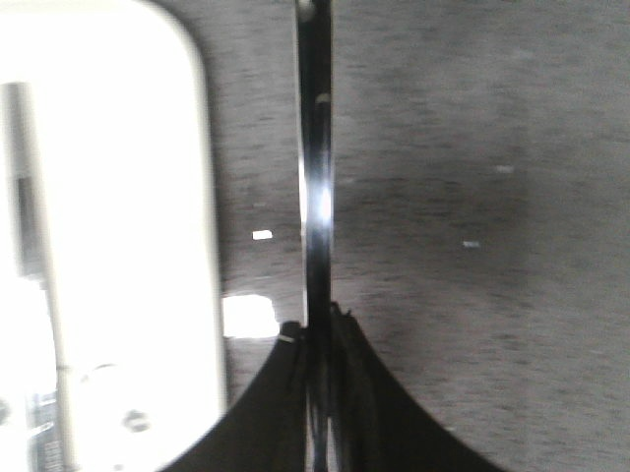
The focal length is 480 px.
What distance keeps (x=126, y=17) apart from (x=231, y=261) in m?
0.110

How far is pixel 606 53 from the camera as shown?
217 millimetres

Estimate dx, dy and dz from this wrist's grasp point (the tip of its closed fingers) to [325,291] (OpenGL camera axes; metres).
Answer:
(0.000, 0.016, -0.002)

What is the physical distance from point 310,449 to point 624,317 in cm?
17.5

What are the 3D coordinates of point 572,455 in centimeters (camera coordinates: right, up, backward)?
(12.2, -10.8, -22.9)

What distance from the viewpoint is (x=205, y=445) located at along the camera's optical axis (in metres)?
0.068

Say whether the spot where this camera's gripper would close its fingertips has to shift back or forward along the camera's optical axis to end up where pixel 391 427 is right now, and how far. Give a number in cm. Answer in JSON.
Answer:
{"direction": "back", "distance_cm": 4.6}

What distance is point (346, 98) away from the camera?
21.4cm

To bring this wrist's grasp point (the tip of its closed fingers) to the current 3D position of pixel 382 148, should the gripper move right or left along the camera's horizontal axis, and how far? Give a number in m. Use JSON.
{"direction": "right", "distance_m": 0.028}

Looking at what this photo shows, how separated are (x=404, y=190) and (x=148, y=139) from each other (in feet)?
0.374

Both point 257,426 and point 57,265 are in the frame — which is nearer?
point 257,426

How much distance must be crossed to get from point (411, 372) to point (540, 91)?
0.138 m

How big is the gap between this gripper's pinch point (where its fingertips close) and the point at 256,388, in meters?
0.036

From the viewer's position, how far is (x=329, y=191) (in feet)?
0.375

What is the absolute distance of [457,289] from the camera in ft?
0.726

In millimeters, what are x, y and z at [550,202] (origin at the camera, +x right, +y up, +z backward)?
(108, 10, -220)

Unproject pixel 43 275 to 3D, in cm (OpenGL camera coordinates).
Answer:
(-11.6, -2.2, -21.2)

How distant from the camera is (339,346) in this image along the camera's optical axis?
0.098 metres

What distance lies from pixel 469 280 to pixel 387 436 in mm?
164

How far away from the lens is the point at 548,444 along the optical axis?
228 mm

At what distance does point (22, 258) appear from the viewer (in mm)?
211

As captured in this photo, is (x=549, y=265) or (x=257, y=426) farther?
(x=549, y=265)

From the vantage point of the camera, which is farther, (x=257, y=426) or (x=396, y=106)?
(x=396, y=106)

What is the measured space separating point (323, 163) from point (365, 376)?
0.160ft

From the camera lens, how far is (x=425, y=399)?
224mm
